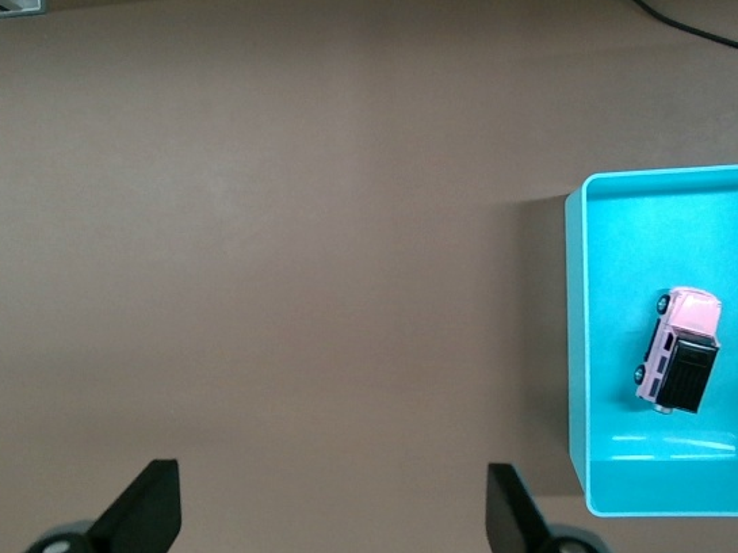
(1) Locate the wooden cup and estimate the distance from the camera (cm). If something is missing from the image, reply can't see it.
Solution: can't see it
